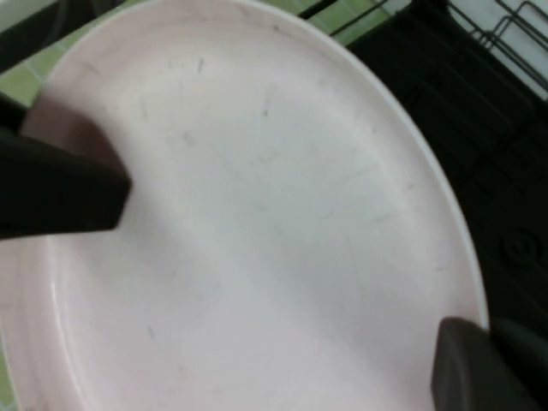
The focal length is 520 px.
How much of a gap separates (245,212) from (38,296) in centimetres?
9.2

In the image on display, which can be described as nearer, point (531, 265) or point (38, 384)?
point (38, 384)

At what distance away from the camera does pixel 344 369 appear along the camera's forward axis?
0.15 metres

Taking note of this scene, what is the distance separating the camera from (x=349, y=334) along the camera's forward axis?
146 mm

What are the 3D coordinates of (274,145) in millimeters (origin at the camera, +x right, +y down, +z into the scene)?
(1, -21, 152)

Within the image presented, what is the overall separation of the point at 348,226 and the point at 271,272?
3.1 centimetres

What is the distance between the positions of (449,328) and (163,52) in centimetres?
11.2

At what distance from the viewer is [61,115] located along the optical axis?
17.7 cm

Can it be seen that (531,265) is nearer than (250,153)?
No

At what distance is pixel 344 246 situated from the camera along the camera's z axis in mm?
144

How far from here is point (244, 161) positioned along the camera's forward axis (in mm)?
158

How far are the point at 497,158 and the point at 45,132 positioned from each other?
42.5 cm

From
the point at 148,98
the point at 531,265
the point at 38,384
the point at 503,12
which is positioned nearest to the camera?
the point at 148,98

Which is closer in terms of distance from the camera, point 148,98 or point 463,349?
point 463,349

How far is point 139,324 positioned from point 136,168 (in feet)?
0.18

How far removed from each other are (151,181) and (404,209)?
88 mm

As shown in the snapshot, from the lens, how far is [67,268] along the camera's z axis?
0.20m

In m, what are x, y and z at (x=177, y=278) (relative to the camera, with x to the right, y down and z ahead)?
(-0.032, 0.021, 0.176)

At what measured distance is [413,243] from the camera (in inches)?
5.26

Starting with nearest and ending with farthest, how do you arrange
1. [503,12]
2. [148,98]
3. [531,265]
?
[148,98] → [531,265] → [503,12]

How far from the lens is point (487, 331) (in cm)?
10.8

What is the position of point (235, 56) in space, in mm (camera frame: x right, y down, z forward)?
(-11, -46, 150)

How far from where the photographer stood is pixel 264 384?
160 mm
